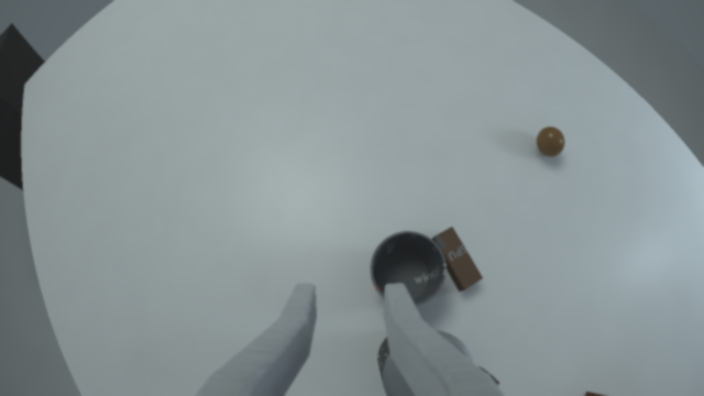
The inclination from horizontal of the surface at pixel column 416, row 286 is 0°.
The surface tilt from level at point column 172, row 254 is 0°.
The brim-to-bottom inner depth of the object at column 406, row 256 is 0.05 m.
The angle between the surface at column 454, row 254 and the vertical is 90°.
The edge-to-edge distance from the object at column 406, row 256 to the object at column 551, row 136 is 0.22 m.
